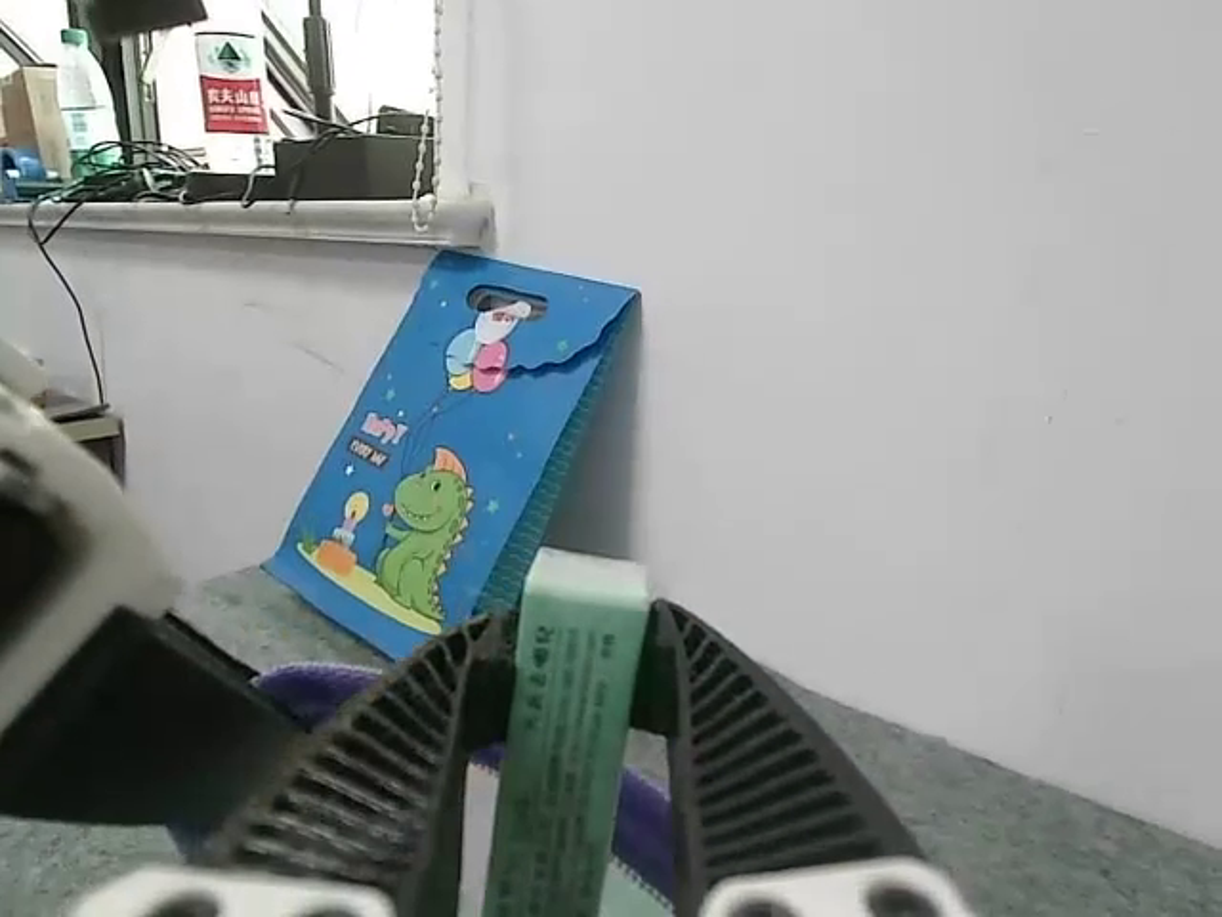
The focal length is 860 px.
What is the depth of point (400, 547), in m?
0.550
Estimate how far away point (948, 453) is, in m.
0.433
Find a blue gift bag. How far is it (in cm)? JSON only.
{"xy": [461, 480], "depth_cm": 54.0}
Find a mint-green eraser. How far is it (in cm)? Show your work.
Position in the image: (564, 747)
Edge pixels: (508, 731), (625, 746)
Apparent size = sqrt((625 - 508)**2 + (746 - 731)**2) = 118 px
Actual size ~ 1.6 cm
Distance = focal length * actual size / apparent size = 860 * 1.6 / 118 = 11.7 cm
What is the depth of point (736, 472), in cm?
51.2
